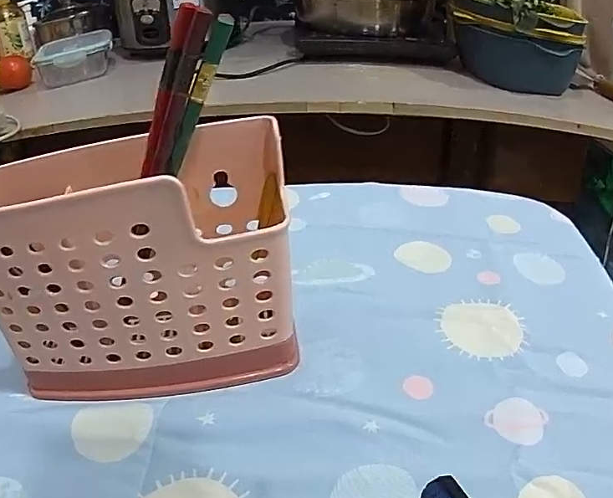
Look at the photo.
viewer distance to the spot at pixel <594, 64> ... 100.2 centimetres
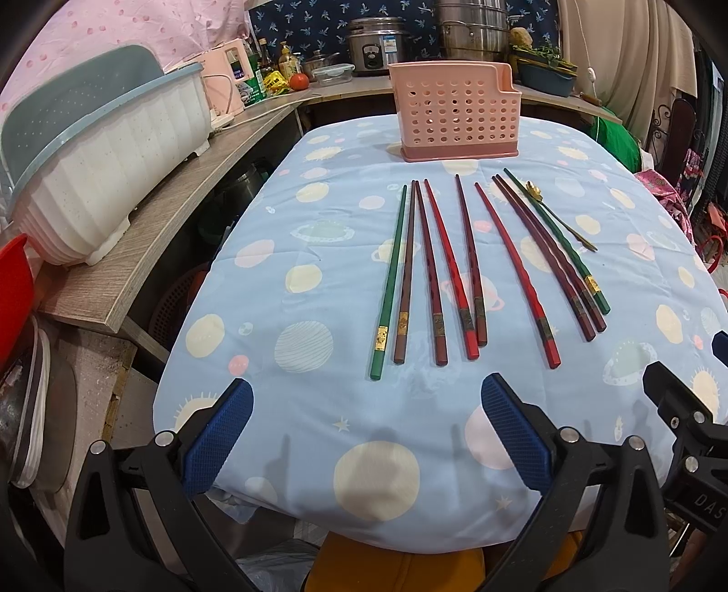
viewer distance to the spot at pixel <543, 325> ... 17.8 centimetres
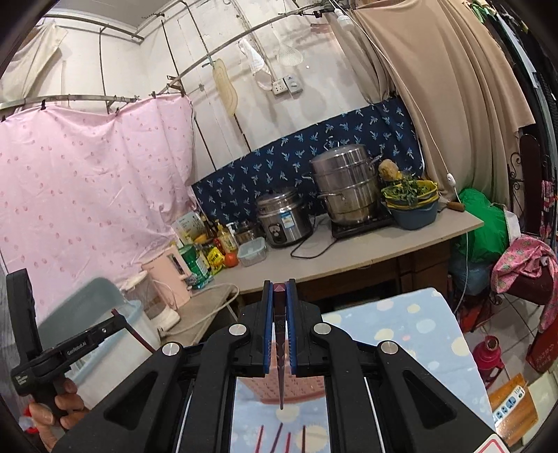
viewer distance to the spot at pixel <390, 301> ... 51.4 centimetres
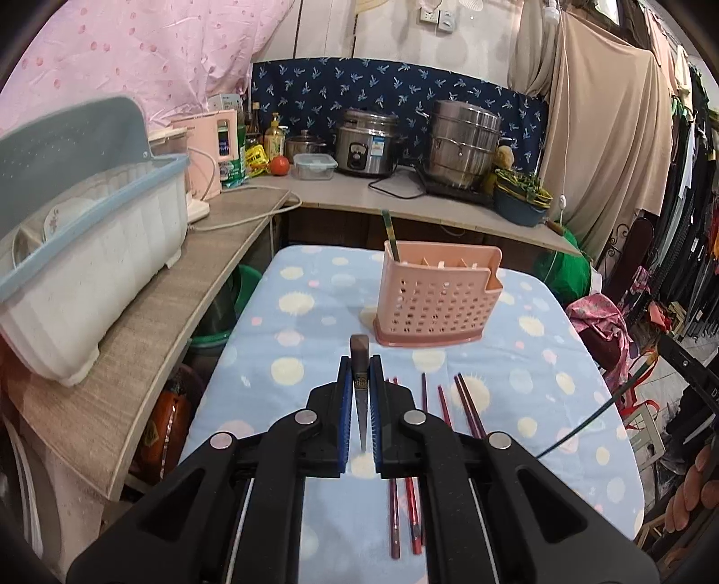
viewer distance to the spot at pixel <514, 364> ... 39.1 centimetres
